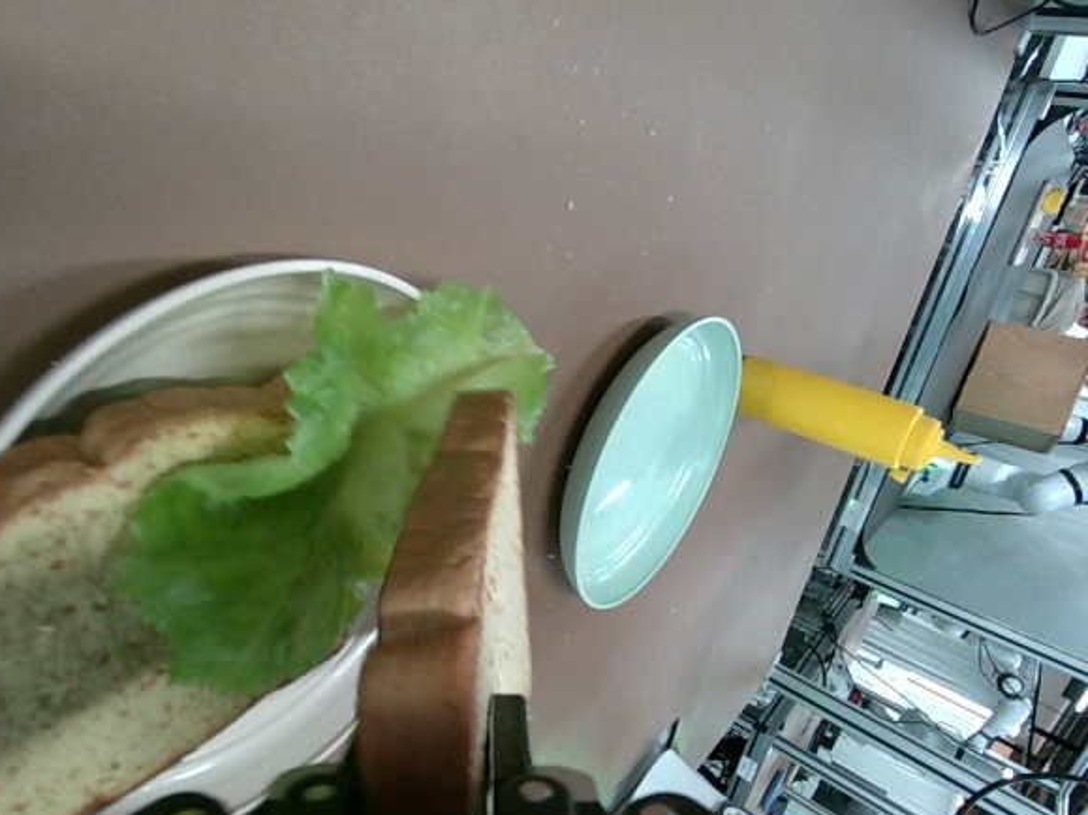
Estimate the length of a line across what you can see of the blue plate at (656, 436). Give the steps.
Real span ≈ 19.1 cm
Opposite edges: (587, 602), (705, 319)
Span in pixels = sqrt((705 - 587)^2 + (602 - 319)^2) = 307 px
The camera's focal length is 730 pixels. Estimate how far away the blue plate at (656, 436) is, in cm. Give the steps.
Depth = focal length * real span / span in pixels = 730 * 19.1 / 307 = 45.4 cm
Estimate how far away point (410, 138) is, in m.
0.244
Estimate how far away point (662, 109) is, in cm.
35.9
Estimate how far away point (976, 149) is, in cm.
113.1
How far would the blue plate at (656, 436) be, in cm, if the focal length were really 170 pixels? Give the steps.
Depth = focal length * real span / span in pixels = 170 * 19.1 / 307 = 10.6 cm
